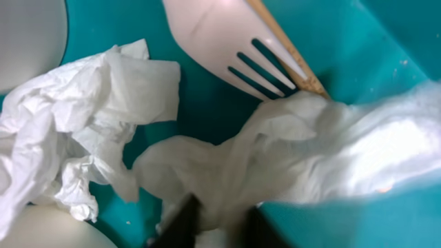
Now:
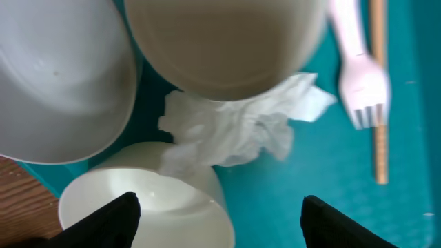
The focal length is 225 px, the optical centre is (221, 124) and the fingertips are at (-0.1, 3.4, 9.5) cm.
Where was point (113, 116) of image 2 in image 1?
out of view
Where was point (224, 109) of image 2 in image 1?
out of view
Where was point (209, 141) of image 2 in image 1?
out of view
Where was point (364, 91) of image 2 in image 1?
[207, 24]
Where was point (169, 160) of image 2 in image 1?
out of view
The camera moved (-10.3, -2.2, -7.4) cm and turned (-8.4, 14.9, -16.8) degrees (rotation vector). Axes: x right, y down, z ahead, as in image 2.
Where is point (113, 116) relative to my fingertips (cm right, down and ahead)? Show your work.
In image 1: out of view, so can't triangulate
Estimated depth ≈ 14.1 cm
Right of the camera = (x - centre x) · depth / focal length = (113 - 221) · 14.1 / 225 = -6.8 cm
Down from the camera = (y - centre y) · depth / focal length = (116 - 124) · 14.1 / 225 = -0.5 cm
Offset = (right, down, depth) - fingertips = (-6.8, -0.5, 14.1) - (-0.1, 3.4, 9.5) = (-6.7, -3.9, 4.6) cm
Between the fingers? no
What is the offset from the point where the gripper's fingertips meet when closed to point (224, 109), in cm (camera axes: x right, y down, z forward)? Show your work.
In image 1: out of view, so can't triangulate
Estimated depth ≈ 13.1 cm
Right of the camera = (x - centre x) · depth / focal length = (224 - 221) · 13.1 / 225 = 0.2 cm
Down from the camera = (y - centre y) · depth / focal length = (109 - 124) · 13.1 / 225 = -0.9 cm
Offset = (right, down, depth) - fingertips = (0.2, -0.9, 13.1) - (-0.1, 3.4, 9.5) = (0.3, -4.3, 3.6) cm
Between the fingers? no
